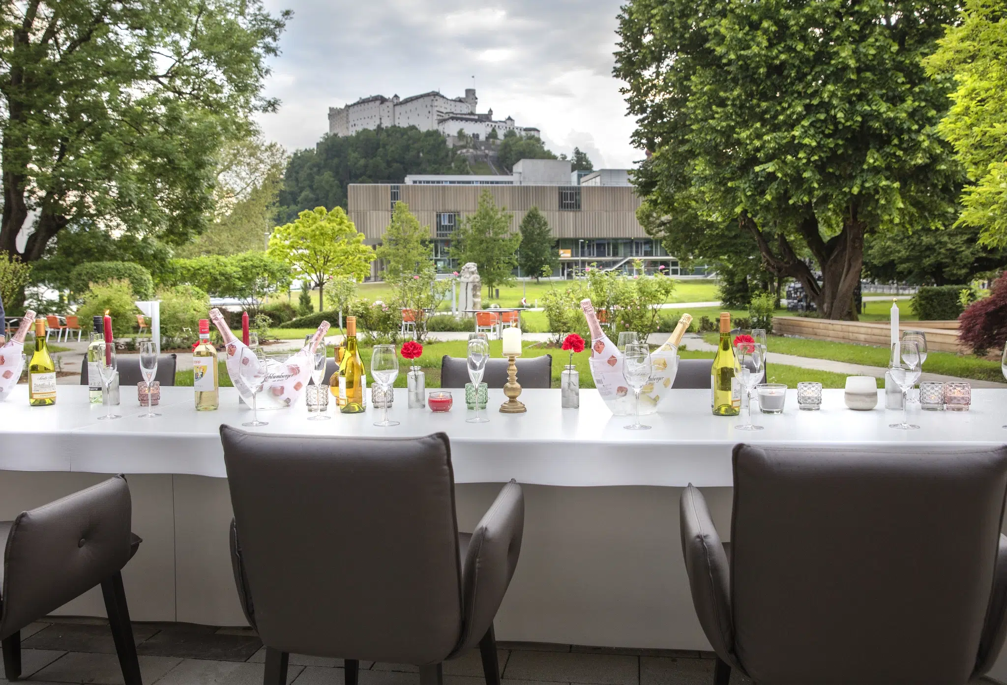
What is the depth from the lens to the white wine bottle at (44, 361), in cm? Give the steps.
Opposite edges: (42, 318), (42, 405)
Real span across the view: about 26.0 cm
Span in the image = 405 - 318 = 87 px
Focal length: about 720 px
Distance = focal length * real span / span in the image = 720 * 26.0 / 87 = 215.2 cm
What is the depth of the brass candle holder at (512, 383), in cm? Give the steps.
Opposite edges: (509, 356), (521, 412)
Real span across the view: about 15.1 cm
Span in the image = sqrt((521 - 509)^2 + (412 - 356)^2) = 57 px
Distance = focal length * real span / span in the image = 720 * 15.1 / 57 = 190.7 cm
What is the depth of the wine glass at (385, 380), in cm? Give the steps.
Opposite edges: (384, 344), (385, 426)
Real span across the view: about 20.4 cm
Span in the image = sqrt((385 - 384)^2 + (426 - 344)^2) = 82 px
Distance = focal length * real span / span in the image = 720 * 20.4 / 82 = 179.1 cm
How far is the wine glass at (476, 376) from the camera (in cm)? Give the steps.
Opposite edges: (478, 332), (477, 422)
Real span across the view: about 23.1 cm
Span in the image = sqrt((478 - 477)^2 + (422 - 332)^2) = 90 px
Distance = focal length * real span / span in the image = 720 * 23.1 / 90 = 184.8 cm
